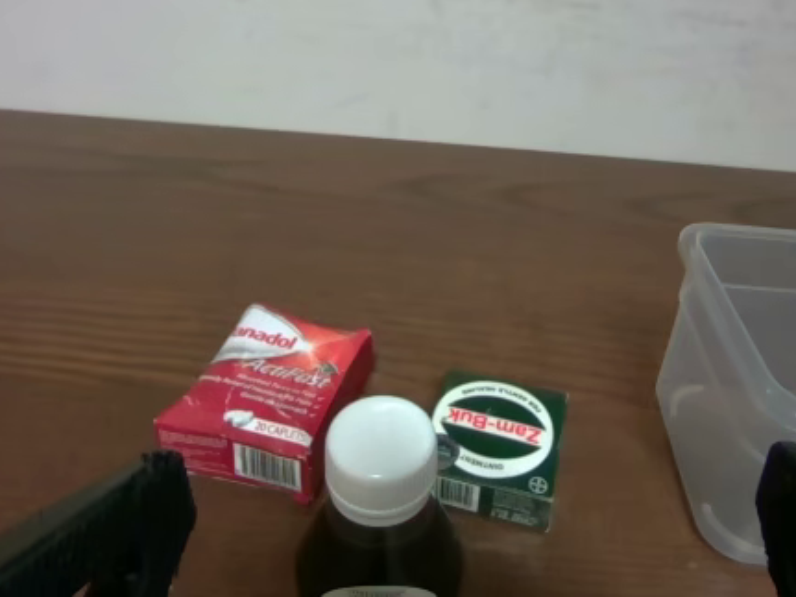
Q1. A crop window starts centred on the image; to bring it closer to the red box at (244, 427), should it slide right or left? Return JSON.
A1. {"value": "left"}

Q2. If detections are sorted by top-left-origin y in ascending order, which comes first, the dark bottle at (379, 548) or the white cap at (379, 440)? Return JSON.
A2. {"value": "the white cap"}

